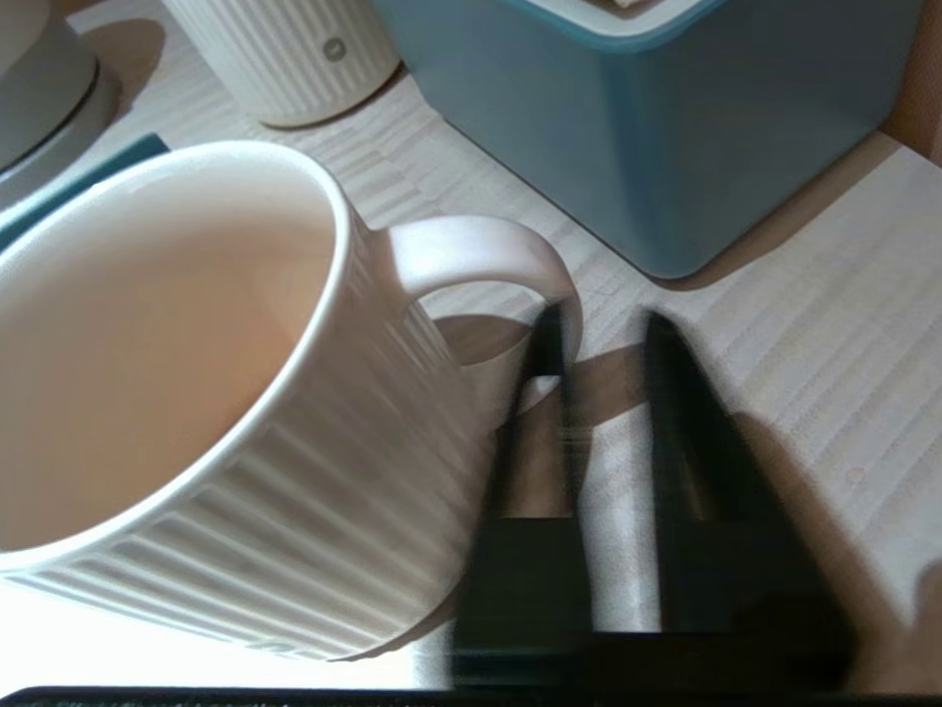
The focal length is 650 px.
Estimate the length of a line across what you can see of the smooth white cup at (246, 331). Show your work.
Physical size: about 9.1 cm
Opposite edges: (174, 626), (292, 149)
Size in the image = sqrt((292 - 174)^2 + (626 - 149)^2) = 491 px
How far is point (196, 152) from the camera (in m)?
0.138
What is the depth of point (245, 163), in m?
0.135
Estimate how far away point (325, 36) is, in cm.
28.1
